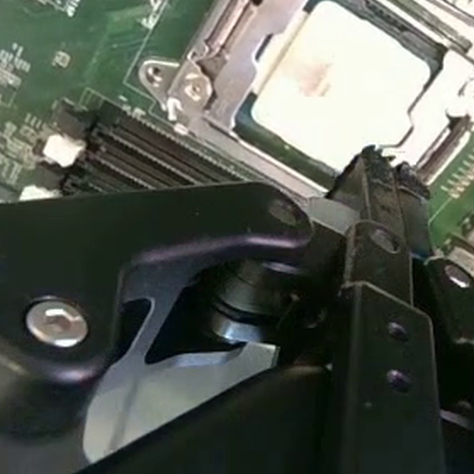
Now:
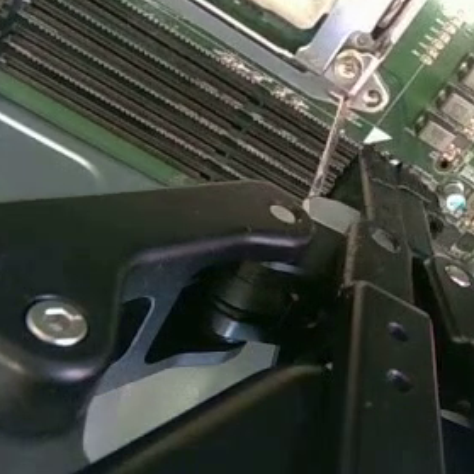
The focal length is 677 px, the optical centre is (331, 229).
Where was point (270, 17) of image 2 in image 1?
[317, 164]
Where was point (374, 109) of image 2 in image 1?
hidden
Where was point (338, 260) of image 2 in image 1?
on the gripper
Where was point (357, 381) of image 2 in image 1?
on the gripper
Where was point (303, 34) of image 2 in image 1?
hidden
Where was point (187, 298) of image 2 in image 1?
on the gripper
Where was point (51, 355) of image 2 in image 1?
on the gripper
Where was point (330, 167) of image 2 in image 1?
hidden
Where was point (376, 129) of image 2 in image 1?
hidden
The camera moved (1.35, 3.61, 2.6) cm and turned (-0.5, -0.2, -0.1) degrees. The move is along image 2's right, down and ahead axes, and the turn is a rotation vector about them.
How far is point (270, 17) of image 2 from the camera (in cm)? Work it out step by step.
In image 1: (317, 164)
Lens distortion: small
With the camera's turn undone = (317, 164) rotated by (0.5, 0.2, 0.1) degrees = (319, 158)
Disparity in y = 158 - 17 = 141 px
Pixels from centre = 158 - 229 = -71 px
Depth = (focal length * move down - pixels from centre * move ahead) / disparity = (677 * 3.61 - (-71) * 2.6) / 141 = (2443.97 - (-184.6)) / 141 = 2628.57 / 141 = 18.6 cm
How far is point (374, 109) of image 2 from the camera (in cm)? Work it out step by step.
In image 1: hidden, so can't triangulate
Estimated depth: about 20.4 cm
